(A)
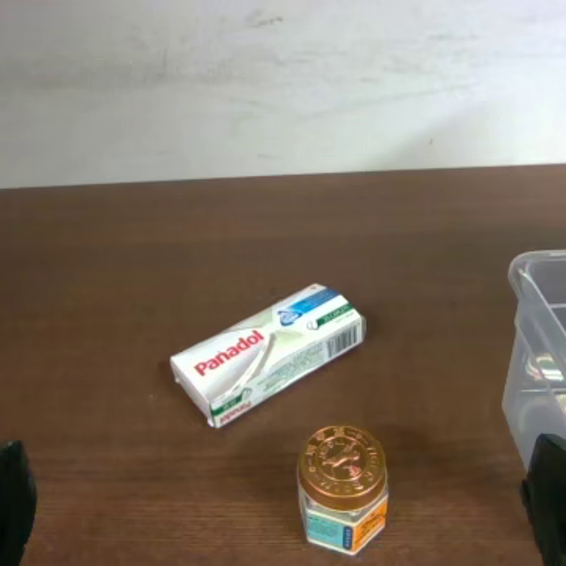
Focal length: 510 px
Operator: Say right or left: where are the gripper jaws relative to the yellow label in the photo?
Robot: Left
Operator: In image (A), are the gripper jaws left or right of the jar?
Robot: Left
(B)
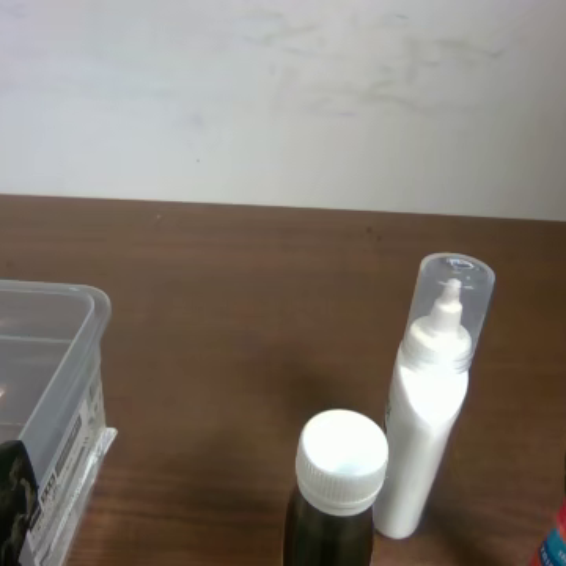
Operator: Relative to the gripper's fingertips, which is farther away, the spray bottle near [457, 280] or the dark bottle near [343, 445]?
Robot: The spray bottle
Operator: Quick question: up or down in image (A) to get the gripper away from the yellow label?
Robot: Up
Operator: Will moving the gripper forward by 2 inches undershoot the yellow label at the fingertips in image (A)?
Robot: Yes
